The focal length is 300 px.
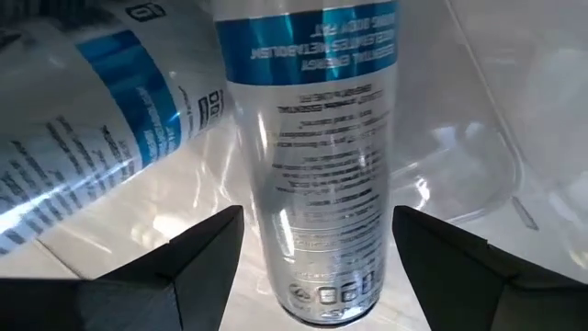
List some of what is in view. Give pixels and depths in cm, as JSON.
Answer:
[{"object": "upright soda can", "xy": [312, 157], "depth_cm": 8.9}]

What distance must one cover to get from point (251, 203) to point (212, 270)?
0.094 m

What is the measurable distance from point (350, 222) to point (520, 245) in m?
0.097

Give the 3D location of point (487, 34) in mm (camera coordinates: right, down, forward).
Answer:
(65, -45, 100)

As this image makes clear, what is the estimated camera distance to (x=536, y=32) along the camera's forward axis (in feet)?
0.316

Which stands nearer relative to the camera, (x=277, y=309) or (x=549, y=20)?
(x=549, y=20)

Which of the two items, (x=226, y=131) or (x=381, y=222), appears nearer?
(x=381, y=222)

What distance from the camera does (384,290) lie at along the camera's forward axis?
0.178 m

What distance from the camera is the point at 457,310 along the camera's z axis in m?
0.072

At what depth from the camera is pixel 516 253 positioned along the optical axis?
142mm

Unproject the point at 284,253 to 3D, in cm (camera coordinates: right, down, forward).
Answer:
(-0.4, 3.1, 11.0)

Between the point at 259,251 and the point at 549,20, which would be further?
the point at 259,251

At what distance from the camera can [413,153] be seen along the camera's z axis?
0.422ft

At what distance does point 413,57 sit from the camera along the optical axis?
109mm

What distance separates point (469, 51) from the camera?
0.340 ft

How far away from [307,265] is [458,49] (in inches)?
3.70

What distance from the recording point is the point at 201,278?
7.0 centimetres

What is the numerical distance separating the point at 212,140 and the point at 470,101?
117mm
